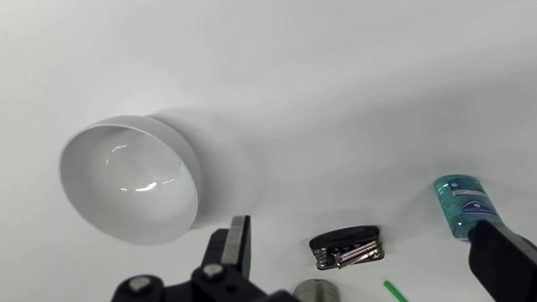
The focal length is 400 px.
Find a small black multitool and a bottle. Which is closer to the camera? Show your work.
Small black multitool: at (348, 246), depth ≈ 49.6 cm
Bottle: at (466, 202), depth ≈ 40.6 cm
Comparison: 40.6 < 49.6
Closer to the camera: bottle
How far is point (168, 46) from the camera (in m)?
0.41
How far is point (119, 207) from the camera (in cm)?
48.4
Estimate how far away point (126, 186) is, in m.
0.48
